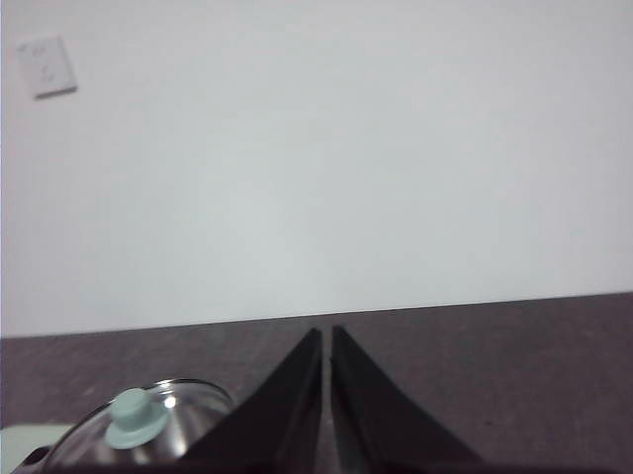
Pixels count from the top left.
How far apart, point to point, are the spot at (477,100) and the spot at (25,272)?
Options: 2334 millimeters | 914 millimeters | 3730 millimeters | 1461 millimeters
914 millimeters
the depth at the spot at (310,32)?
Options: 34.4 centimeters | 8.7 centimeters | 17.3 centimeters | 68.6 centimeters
68.6 centimeters
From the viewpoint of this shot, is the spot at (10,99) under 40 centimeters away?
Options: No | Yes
No
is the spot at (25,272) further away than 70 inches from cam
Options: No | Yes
No
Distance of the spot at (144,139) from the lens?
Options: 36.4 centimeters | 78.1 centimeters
78.1 centimeters
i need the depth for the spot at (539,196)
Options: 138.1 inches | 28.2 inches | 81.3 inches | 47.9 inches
28.2 inches
